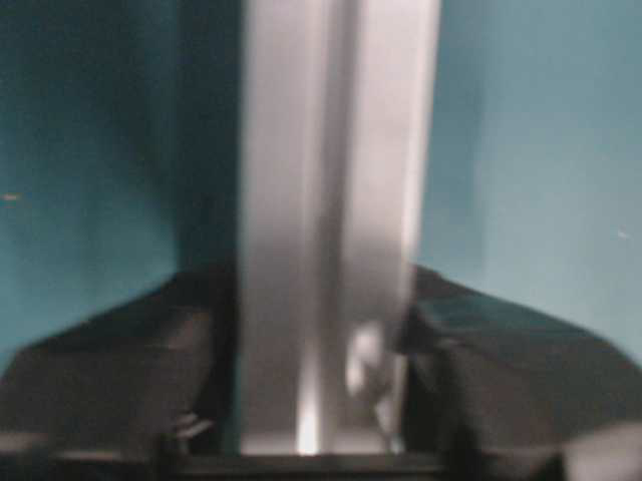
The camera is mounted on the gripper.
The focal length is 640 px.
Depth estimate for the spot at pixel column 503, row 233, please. 149 mm.
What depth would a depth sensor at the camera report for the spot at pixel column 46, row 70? 134 mm.
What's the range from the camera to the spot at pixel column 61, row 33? 133 mm.
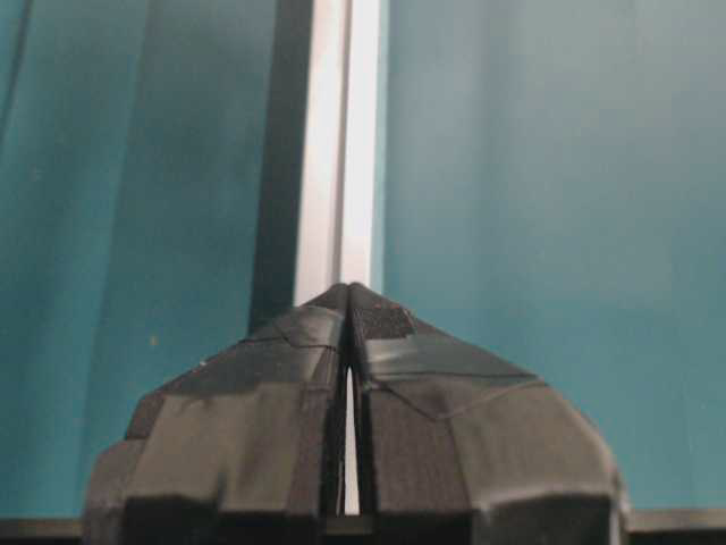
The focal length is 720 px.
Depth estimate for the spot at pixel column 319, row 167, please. 338 mm.
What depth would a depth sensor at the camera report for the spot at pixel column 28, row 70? 357 mm.
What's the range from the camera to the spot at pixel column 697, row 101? 369 mm.
